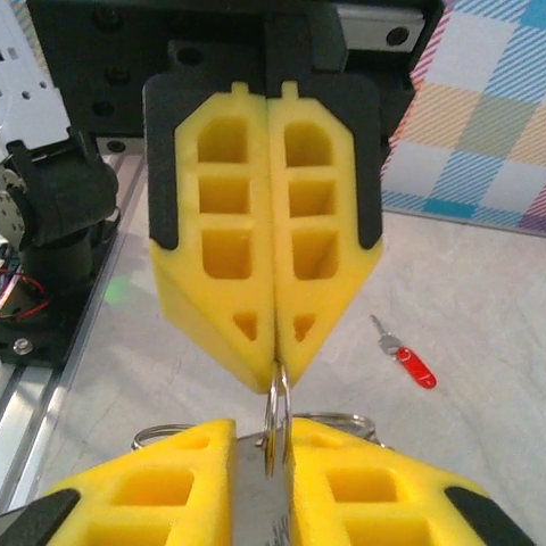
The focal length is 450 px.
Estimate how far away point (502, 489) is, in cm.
35.9
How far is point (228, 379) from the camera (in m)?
0.392
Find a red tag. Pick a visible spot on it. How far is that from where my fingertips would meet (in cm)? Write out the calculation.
Where the fingertips would meet: pixel (260, 443), depth ≈ 9.3 cm
Red tag: pixel (406, 357), depth ≈ 44.3 cm
Forward = object depth − fingertip depth = 44.3 − 9.3 = 35.0 cm
Right of the fingertips ≈ 15.1 cm
Down from the fingertips ≈ 4.7 cm
Total distance = √(forward² + right² + down²) = √(35.0² + 15.1² + 4.7²) = 38.4 cm
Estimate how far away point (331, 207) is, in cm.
9.7
